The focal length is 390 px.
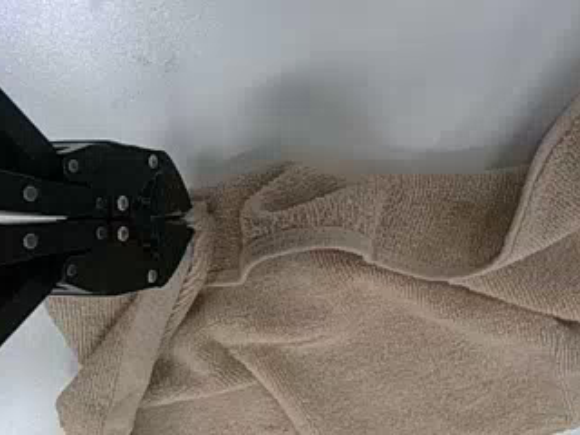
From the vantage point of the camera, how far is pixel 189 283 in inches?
8.82

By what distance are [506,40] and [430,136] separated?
56mm

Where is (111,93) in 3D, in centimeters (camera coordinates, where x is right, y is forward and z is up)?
(-8.7, 19.9, 6.1)

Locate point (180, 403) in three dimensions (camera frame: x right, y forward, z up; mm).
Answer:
(-75, 279, -129)

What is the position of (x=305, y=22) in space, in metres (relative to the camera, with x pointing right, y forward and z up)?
(0.007, 0.181, 0.090)

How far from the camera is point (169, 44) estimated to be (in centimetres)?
18.9

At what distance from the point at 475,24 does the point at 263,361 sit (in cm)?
23.3

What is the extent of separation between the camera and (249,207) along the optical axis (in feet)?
0.67

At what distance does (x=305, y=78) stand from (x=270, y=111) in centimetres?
2.3

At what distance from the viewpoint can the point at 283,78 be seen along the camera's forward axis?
0.629ft

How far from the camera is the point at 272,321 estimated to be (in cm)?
24.3

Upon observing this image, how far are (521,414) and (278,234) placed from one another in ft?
0.73

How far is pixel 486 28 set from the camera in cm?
17.7

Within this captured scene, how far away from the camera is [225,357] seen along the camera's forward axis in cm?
26.7

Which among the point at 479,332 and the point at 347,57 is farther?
the point at 479,332

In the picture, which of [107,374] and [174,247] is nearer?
[174,247]

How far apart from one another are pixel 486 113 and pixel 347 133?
0.07 metres

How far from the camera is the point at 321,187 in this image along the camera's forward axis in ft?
0.68

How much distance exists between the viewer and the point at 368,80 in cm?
19.0

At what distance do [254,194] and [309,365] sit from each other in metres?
0.13
